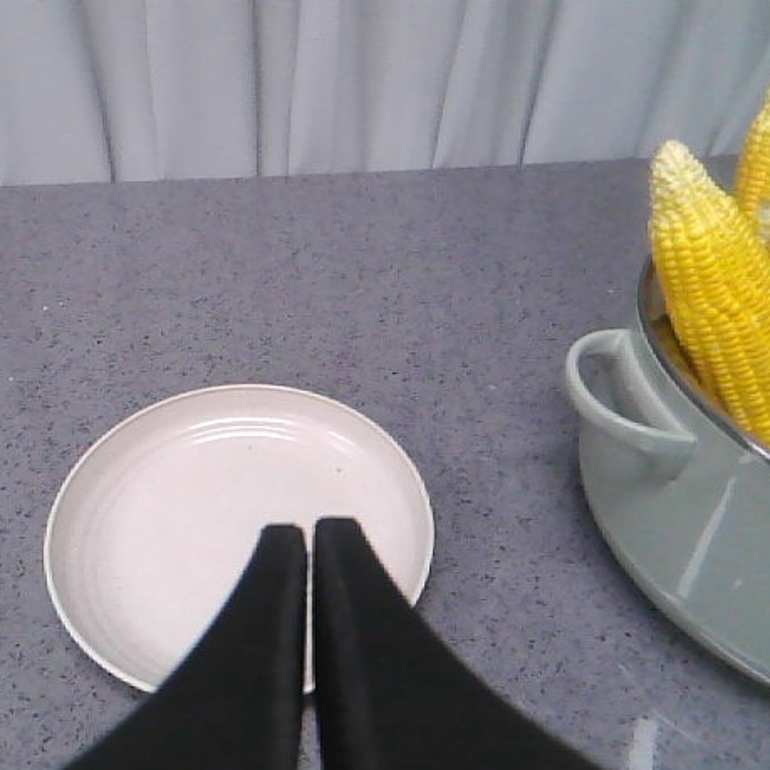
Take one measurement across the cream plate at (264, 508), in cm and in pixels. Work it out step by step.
Real size ~ 19.8 cm
Edge pixels: (48, 582), (410, 459)
Size in the image = sqrt((410 - 48)**2 + (582 - 459)**2) = 382 px
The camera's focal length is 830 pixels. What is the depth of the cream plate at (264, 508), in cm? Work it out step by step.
Distance from the camera = focal length * real size / size in the image = 830 * 19.8 / 382 = 43.0 cm
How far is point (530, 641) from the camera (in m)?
0.412
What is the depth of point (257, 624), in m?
0.088
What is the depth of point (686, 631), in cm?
38.8
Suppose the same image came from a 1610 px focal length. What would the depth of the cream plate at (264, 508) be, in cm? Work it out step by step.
Distance from the camera = focal length * real size / size in the image = 1610 * 19.8 / 382 = 83.5 cm
